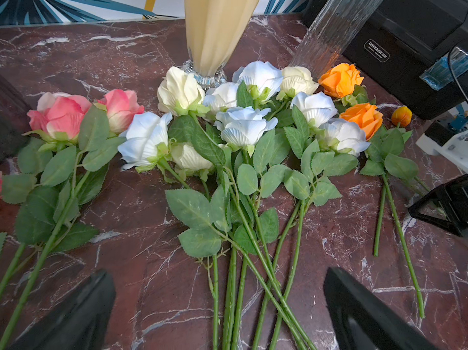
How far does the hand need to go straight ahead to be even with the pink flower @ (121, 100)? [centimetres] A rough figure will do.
~23 cm.
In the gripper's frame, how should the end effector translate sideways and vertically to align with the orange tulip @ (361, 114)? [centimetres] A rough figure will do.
25 cm right, then 3 cm down.
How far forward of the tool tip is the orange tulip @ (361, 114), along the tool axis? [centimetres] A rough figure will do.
~31 cm.
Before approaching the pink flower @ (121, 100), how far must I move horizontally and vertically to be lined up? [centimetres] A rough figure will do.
13 cm left, then 1 cm up.
